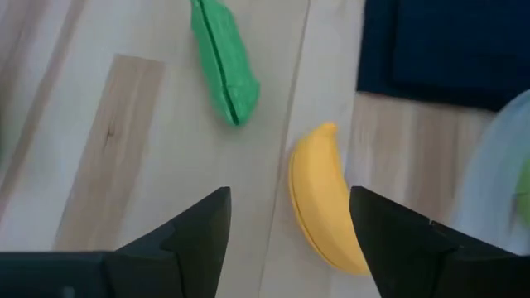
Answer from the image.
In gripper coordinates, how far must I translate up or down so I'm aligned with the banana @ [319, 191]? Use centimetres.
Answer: down: 2.0 centimeters
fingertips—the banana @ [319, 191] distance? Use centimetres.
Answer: roughly 4.9 centimeters
